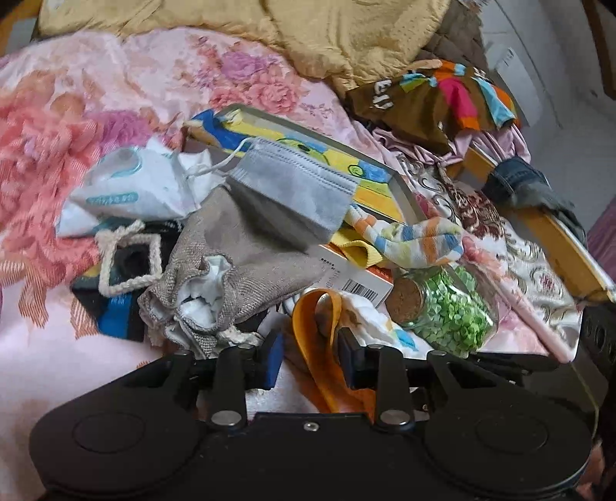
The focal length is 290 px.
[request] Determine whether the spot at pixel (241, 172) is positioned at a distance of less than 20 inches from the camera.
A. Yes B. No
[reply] A. Yes
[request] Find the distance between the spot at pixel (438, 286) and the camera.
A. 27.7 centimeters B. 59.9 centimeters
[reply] A. 27.7 centimeters
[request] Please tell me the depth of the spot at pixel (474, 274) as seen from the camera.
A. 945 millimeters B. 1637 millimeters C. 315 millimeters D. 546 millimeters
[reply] C. 315 millimeters
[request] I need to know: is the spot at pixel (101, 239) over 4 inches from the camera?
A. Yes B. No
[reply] A. Yes
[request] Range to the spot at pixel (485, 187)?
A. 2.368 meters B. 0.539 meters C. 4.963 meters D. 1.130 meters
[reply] B. 0.539 meters
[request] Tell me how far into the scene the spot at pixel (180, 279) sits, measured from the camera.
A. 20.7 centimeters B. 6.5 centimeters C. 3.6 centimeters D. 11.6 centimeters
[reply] D. 11.6 centimeters
